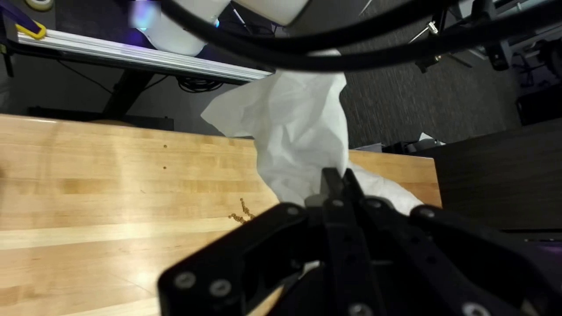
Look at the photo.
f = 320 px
larger camera distance the tissue at (x=303, y=123) or the table at (x=110, y=193): the table
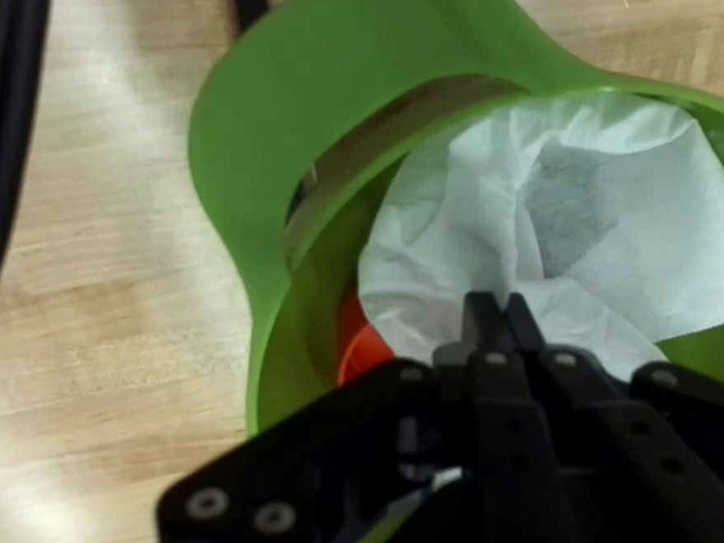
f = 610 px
larger camera distance the crumpled white tissue at (x=654, y=260) or the green bowl at (x=373, y=46): the crumpled white tissue
